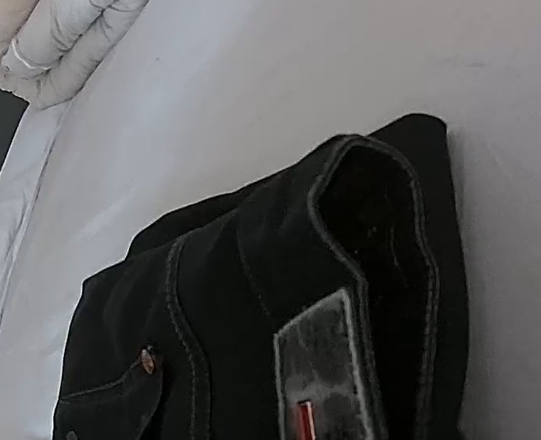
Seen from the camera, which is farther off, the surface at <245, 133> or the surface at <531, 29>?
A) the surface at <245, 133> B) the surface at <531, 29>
A) the surface at <245, 133>
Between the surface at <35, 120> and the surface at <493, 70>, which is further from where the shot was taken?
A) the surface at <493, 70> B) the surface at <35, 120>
B) the surface at <35, 120>
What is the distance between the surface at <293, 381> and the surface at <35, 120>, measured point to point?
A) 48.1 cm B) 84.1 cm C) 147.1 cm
C) 147.1 cm
